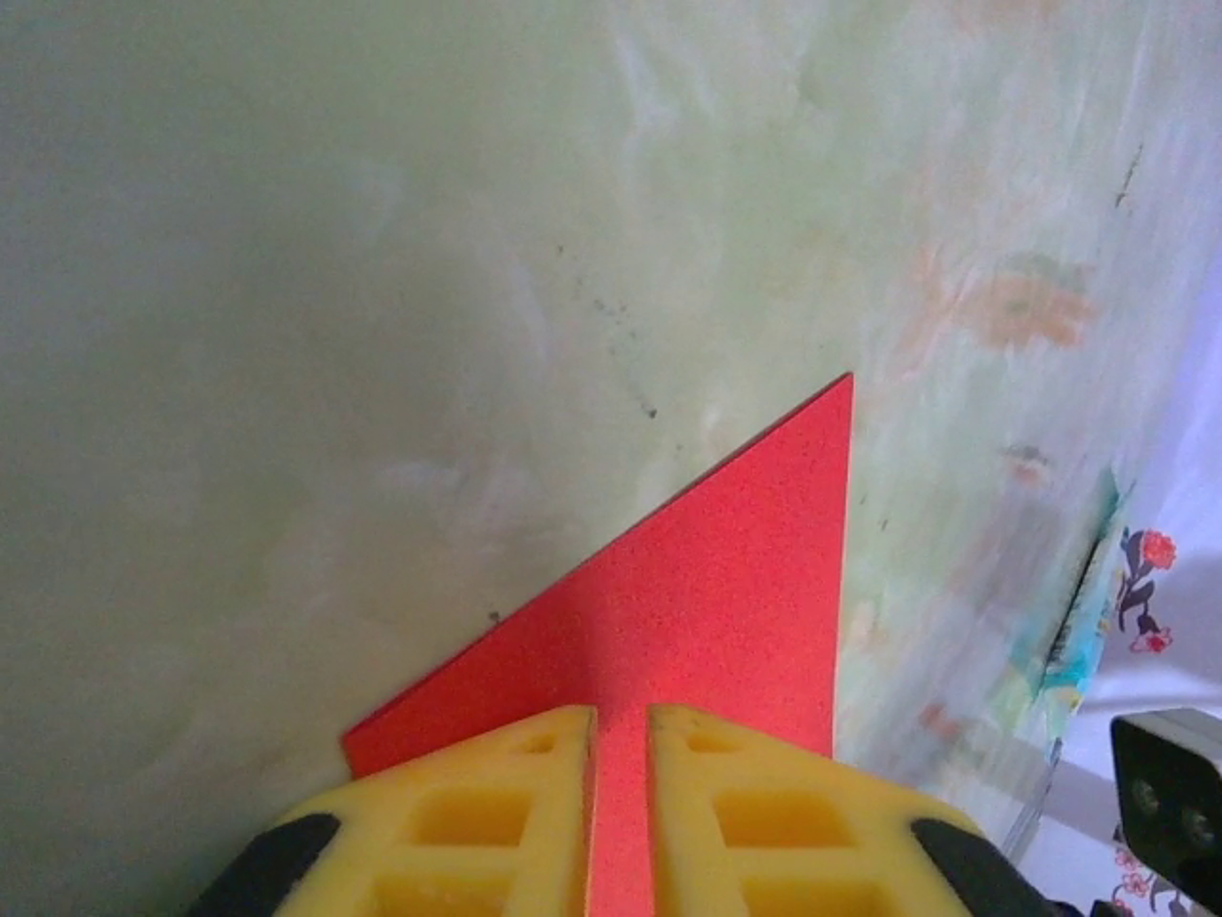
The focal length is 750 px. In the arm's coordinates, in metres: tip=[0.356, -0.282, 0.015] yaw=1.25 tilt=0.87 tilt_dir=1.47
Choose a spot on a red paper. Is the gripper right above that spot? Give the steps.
Red paper: at (707, 610)
Where the gripper would land: (605, 684)
Offset right in the picture: about 0.023 m
Offset up in the picture: about 0.001 m
Picture right, in the arm's axes = (cos(yaw), sin(yaw)) = (cos(1.25), sin(1.25)) = (0.315, 0.949)
Picture up, in the arm's axes = (-sin(yaw), cos(yaw)) = (-0.949, 0.315)
Move = offset right * picture right + offset up * picture up = 0.023 * (0.315, 0.949) + 0.001 * (-0.949, 0.315) = (0.006, 0.022) m
Goal = tip + move = (0.356, -0.282) + (0.006, 0.022) = (0.362, -0.260) m
Length of the move = sqrt(0.006^2 + 0.022^2) = 0.023 m
Lined up (within 0.02 m)? 0.023 >= 0.02, so no
